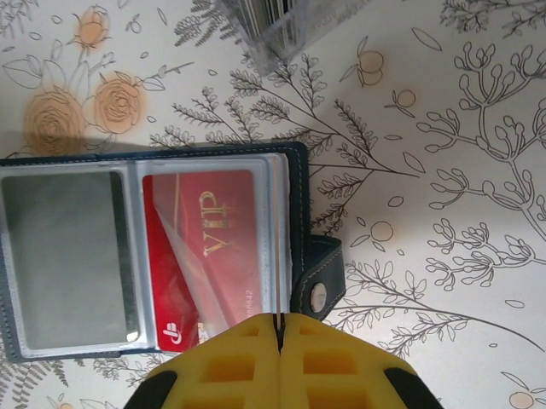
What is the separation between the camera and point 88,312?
16.6cm

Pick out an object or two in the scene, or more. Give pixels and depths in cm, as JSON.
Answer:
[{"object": "red card", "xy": [205, 250], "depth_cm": 14.9}]

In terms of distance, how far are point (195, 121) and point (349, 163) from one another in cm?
7.3

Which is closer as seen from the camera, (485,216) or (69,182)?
(485,216)

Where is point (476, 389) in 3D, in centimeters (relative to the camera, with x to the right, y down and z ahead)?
(8.6, 7.9, 14.0)

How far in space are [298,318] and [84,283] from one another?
0.126m

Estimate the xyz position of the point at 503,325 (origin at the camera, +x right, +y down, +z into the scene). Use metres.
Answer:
(0.093, 0.049, 0.134)

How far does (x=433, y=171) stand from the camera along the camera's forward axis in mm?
134

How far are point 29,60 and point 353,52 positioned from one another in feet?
0.543

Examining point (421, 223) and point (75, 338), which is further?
point (75, 338)

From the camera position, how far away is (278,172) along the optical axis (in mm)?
140

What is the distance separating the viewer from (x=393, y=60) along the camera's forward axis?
0.132m

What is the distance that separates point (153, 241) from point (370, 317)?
104 millimetres

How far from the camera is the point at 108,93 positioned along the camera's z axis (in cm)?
16.4

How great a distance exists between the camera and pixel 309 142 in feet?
0.472

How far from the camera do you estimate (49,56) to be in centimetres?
16.9

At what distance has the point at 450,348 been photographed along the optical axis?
0.140 metres

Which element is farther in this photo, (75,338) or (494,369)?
(75,338)
